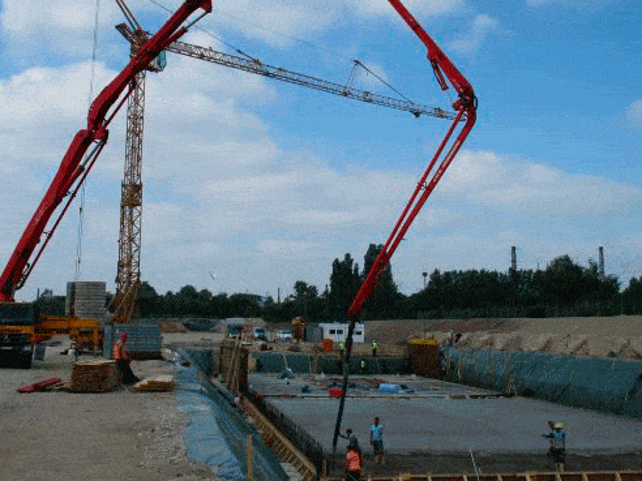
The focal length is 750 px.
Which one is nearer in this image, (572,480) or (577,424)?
(572,480)

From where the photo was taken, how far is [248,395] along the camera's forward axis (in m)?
30.3

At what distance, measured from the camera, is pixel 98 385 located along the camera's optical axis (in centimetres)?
1996

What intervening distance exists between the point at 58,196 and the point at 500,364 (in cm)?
2019

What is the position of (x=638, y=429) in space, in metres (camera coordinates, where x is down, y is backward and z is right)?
(5.48, -22.80, 9.19)

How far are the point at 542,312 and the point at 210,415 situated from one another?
2142 inches

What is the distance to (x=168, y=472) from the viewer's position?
10255mm

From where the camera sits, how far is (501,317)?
225 ft

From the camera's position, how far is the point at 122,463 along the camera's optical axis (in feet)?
35.6

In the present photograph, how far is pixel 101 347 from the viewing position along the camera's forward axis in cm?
3263

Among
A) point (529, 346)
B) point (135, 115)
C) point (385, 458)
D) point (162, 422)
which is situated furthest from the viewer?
point (135, 115)

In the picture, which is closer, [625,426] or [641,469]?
[641,469]

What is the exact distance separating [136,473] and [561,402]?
2217 cm

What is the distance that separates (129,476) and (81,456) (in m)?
1.67

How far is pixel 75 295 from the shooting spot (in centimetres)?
3847

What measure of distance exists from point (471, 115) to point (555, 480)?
409 inches

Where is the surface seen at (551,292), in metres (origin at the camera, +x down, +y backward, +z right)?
(5.13, -76.69, 22.75)

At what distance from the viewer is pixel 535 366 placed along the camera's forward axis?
3131cm

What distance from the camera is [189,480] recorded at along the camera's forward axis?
967 centimetres

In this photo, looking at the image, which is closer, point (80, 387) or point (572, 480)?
point (572, 480)

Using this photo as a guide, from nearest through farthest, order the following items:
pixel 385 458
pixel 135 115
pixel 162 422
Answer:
pixel 162 422
pixel 385 458
pixel 135 115

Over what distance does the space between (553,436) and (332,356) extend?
28028mm

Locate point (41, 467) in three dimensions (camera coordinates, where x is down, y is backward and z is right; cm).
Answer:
(322, -1049, -397)
